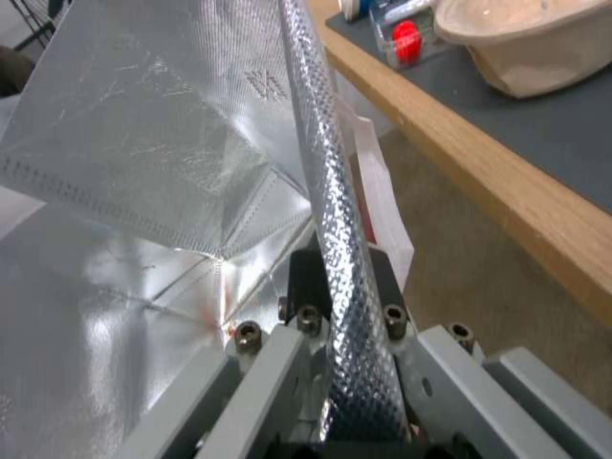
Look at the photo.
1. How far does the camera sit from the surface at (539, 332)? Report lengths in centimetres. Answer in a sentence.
The z-distance from the camera to the surface at (539, 332) is 84.2 centimetres.
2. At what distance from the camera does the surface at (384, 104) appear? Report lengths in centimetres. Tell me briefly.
The surface at (384, 104) is at a depth of 37.9 centimetres.
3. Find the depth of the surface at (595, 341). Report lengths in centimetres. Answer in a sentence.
From the viewpoint of this photo, the surface at (595, 341) is 78.9 centimetres away.
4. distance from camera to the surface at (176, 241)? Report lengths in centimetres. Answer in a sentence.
The distance between the lens and the surface at (176, 241) is 28.6 centimetres.
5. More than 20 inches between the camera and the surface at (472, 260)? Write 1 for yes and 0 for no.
1
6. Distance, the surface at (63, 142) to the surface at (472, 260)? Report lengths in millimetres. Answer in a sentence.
In the real scene, the surface at (63, 142) and the surface at (472, 260) are separated by 1103 millimetres, point to point.
